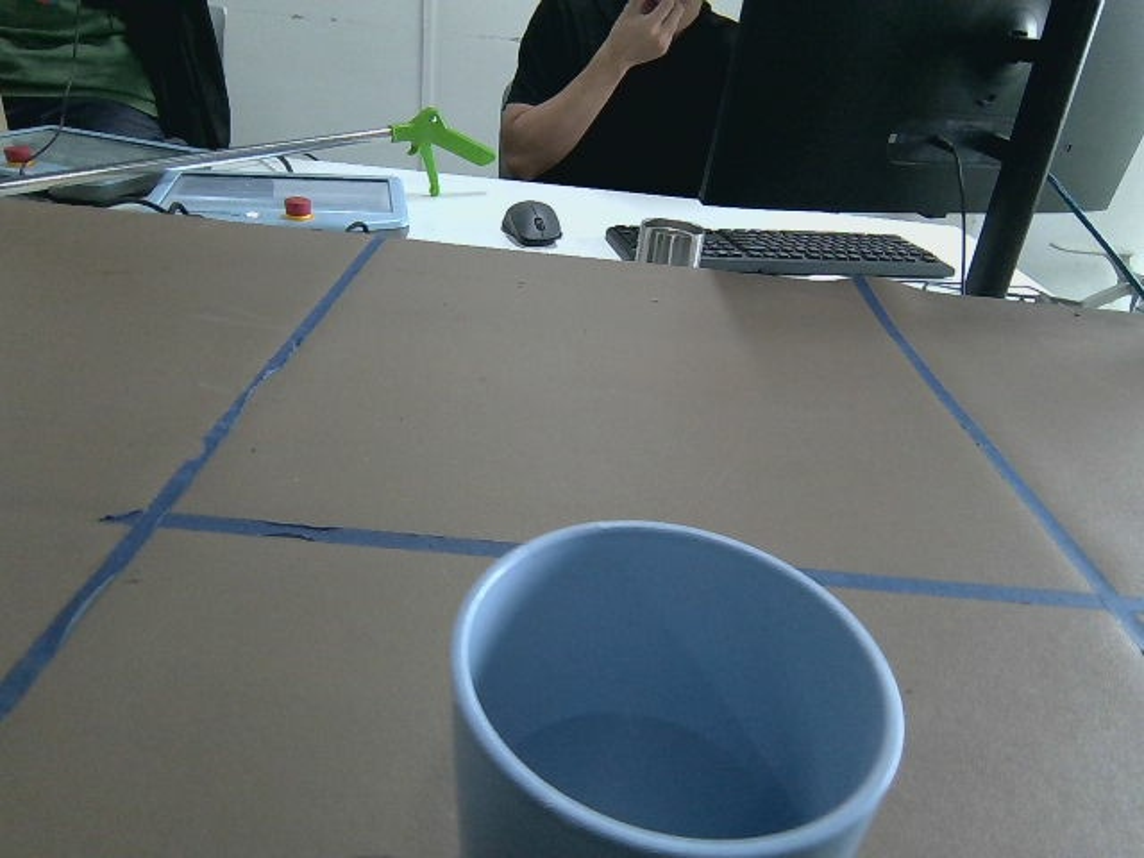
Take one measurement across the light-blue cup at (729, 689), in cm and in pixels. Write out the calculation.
Actual span ≈ 7.7 cm
Edges: (453, 689), (898, 689)
Apparent span = 898 − 453 = 445 px
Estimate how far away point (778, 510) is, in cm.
38.4
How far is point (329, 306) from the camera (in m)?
0.547
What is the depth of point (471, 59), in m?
2.354
